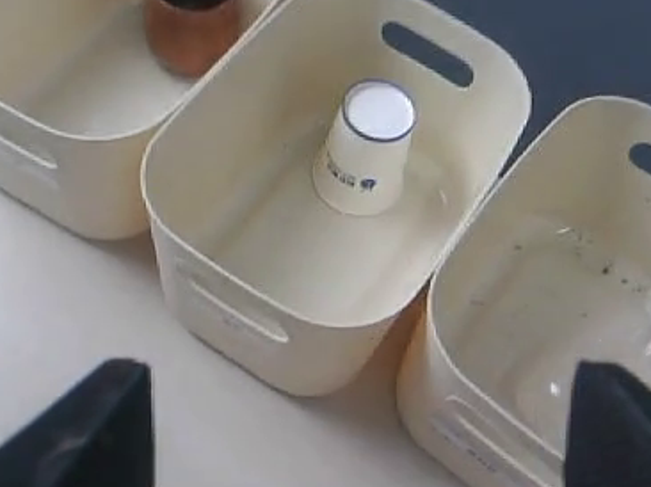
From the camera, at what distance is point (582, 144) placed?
0.595m

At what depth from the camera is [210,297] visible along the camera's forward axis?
518mm

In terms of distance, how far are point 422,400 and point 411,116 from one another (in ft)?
0.651

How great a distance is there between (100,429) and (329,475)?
0.491 m

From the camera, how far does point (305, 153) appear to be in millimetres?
685

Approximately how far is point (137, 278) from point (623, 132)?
350 millimetres

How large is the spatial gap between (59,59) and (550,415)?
17.81 inches

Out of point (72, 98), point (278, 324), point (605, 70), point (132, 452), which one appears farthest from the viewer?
point (605, 70)

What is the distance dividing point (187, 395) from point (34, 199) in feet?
0.556

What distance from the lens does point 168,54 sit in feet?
2.286

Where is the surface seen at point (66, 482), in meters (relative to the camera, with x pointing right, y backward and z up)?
(-0.025, -0.090, -0.023)

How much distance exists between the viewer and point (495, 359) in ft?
2.043

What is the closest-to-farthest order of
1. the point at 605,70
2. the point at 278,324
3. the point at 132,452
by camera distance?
1. the point at 132,452
2. the point at 278,324
3. the point at 605,70

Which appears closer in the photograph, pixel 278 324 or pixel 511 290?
pixel 278 324

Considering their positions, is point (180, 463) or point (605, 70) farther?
point (605, 70)

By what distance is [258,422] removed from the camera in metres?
0.584

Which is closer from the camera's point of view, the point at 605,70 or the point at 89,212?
the point at 89,212

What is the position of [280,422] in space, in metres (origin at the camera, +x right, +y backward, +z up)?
(-0.029, -0.585, -0.116)

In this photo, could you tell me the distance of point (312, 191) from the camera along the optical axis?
2.196 feet

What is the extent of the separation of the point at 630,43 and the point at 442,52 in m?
0.340

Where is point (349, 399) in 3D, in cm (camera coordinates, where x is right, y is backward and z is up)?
(1.6, -59.8, -10.4)

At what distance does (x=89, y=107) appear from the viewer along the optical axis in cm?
68.1

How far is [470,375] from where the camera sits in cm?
61.5
